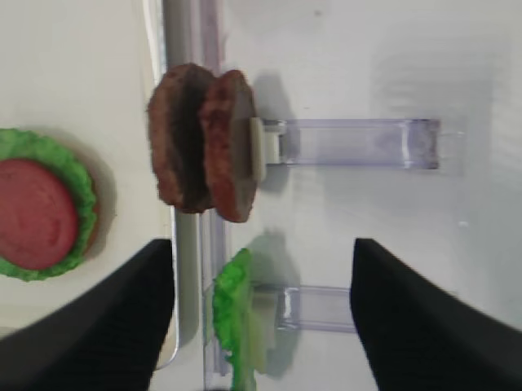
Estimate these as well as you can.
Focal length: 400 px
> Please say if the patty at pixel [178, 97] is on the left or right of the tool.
Left, judging by the image.
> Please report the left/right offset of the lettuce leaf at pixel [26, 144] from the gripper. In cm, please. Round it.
It comes to 17 cm left.
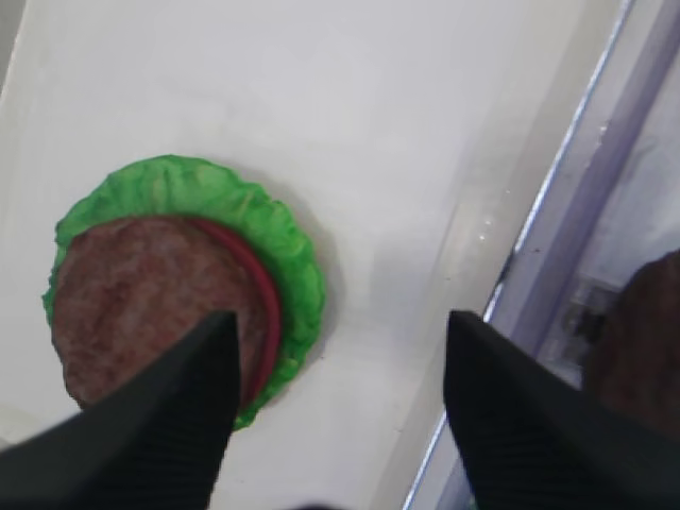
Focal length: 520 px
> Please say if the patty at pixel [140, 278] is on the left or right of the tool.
Left, judging by the image.
